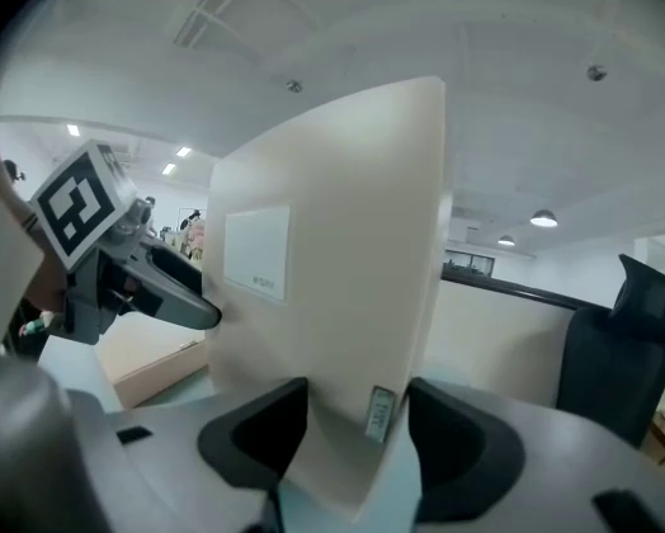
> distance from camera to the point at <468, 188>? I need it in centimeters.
409.3 centimeters
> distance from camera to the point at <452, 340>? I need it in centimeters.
44.0 centimeters
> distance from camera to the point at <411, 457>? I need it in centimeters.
18.8 centimeters
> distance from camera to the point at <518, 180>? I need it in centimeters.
287.2 centimeters
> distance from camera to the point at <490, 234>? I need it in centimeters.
506.8 centimeters
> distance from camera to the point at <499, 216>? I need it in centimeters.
459.3 centimeters
